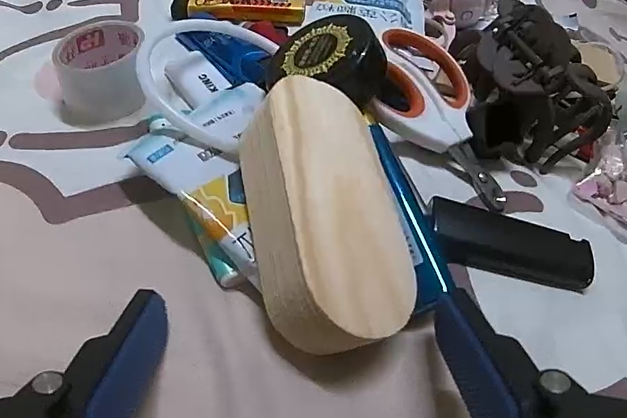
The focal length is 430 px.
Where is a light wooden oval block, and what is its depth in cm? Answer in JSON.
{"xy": [330, 244], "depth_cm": 10.9}
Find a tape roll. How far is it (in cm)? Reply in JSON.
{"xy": [93, 58], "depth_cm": 18.5}
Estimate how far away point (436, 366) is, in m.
0.119
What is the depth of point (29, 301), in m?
0.114
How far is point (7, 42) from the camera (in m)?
0.203
